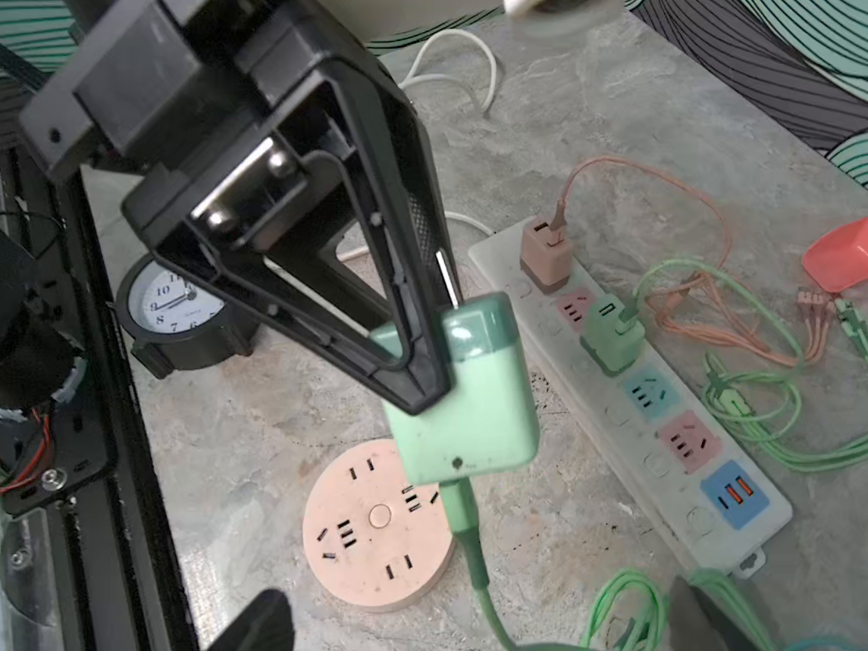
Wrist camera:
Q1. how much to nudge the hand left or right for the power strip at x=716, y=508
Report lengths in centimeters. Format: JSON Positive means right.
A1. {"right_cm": 16.2}

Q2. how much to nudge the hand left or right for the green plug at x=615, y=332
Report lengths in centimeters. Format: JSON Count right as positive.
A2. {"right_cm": 10.0}

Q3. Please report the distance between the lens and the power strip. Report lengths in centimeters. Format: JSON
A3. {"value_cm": 34.1}

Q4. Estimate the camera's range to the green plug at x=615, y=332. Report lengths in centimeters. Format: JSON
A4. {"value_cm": 35.6}

